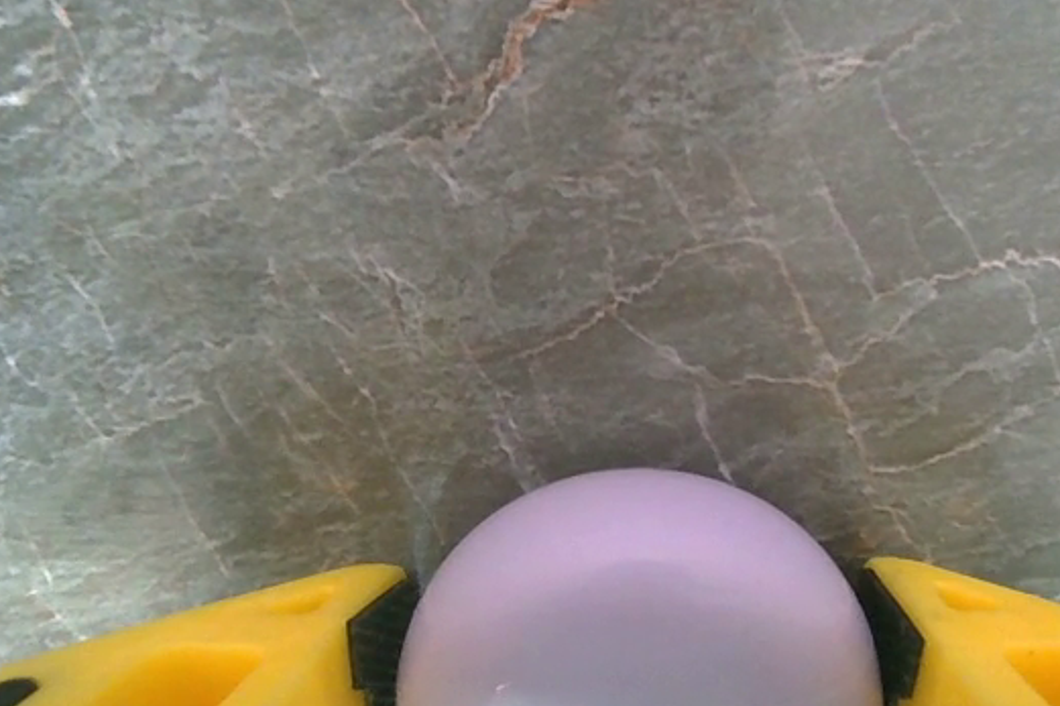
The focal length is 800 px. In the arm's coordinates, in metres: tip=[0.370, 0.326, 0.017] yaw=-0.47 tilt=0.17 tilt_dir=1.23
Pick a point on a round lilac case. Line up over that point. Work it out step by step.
Round lilac case: pixel (639, 617)
Spot straight below the gripper: (631, 593)
Error right in the image ≈ 0.002 m
Error up in the image ≈ 0.010 m, ignoring height (the point only appears below the landing spot because of the viewpoint)
Image right, in the arm's axes = (cos(yaw), sin(yaw)) = (cos(-0.47), sin(-0.47)) = (0.892, -0.453)
Image up, in the arm's axes = (-sin(yaw), cos(yaw)) = (0.453, 0.892)
Move = error right × image right + error up × image up = 0.002 × (0.892, -0.453) + 0.010 × (0.453, 0.892) = (0.006, 0.008) m
New position = tip + move = (0.370, 0.326) + (0.006, 0.008) = (0.376, 0.334) m
Distance to move = √(0.006² + 0.008²) = 0.010 m
Lined up before the move (within 0.02 m)? 0.010 < 0.02, so yes
